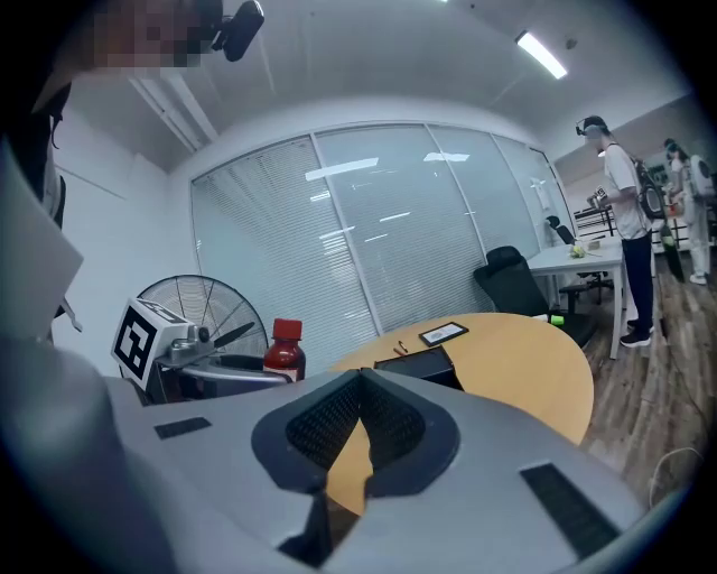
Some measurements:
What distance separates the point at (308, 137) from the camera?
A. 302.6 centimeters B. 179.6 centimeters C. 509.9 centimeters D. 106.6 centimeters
D
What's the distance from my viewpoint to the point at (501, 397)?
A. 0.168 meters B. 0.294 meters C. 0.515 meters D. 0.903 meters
B
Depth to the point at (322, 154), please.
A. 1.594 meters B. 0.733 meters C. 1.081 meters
C
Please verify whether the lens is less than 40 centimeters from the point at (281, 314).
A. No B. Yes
A
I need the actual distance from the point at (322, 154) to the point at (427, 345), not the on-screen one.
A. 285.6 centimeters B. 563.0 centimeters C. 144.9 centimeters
C
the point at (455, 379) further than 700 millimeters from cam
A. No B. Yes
A
